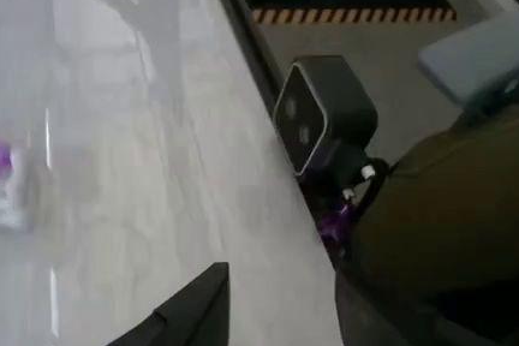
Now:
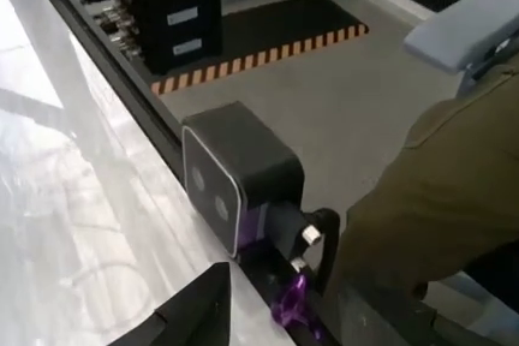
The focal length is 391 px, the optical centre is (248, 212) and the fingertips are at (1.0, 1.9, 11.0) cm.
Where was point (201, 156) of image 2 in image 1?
[300, 90]
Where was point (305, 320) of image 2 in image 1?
[338, 238]
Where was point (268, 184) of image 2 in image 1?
[348, 125]
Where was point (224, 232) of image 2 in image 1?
[298, 154]
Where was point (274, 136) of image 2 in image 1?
[362, 88]
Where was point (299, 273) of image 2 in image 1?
[346, 201]
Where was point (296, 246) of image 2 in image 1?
[352, 178]
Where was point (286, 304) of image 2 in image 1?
[328, 221]
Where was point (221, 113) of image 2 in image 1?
[327, 60]
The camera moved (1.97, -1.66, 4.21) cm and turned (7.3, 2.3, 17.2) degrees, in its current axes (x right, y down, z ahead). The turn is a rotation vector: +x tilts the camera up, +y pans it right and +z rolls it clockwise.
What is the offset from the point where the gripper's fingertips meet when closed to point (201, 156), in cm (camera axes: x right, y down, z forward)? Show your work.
Same point in image 1: (300, 90)
Lens distortion: small
Corrected for the turn = (300, 90) rotated by (-7.3, -2.3, -17.2) degrees = (253, 135)
Shift in x = 253 - 201 = 52 px
Pixels from centre = 253 - 248 = 5 px
Depth = (focal length × move right - pixels from centre × move ahead) / shift = (391 × 1.97 - 5 × 4.21) / 52 = (770.27 - 21.05) / 52 = 749.22 / 52 = 14.4 cm
Right of the camera = (x - centre x) × depth / focal length = (201 - 248) × 14.4 / 391 = -1.7 cm
Down from the camera = (y - centre y) × depth / focal length = (156 - 212) × 14.4 / 391 = -2.1 cm
Offset = (right, down, depth) - fingertips = (-1.7, -2.1, 14.4) - (1.0, 1.9, 11.0) = (-2.7, -4.0, 3.4) cm
Between the fingers? no
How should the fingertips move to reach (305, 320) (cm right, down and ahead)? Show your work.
Same point in image 1: (338, 238)
Lens distortion: small
Corrected for the turn = (338, 238) rotated by (-7.3, -2.3, -17.2) degrees = (334, 262)
Shift in y = 262 - 320 = -58 px
Pixels from centre = 262 - 212 = 50 px
Depth = (focal length × move down - pixels from centre × move ahead) / shift = (391 × (-1.66) - 50 × 4.21) / (-58) = (-649.06 - 210.5) / (-58) = -859.56 / (-58) = 14.8 cm
Right of the camera = (x - centre x) × depth / focal length = (305 - 248) × 14.8 / 391 = 2.2 cm
Down from the camera = (y - centre y) × depth / focal length = (320 - 212) × 14.8 / 391 = 4.1 cm
Offset = (right, down, depth) - fingertips = (2.2, 4.1, 14.8) - (1.0, 1.9, 11.0) = (1.2, 2.2, 3.8) cm
Between the fingers? no
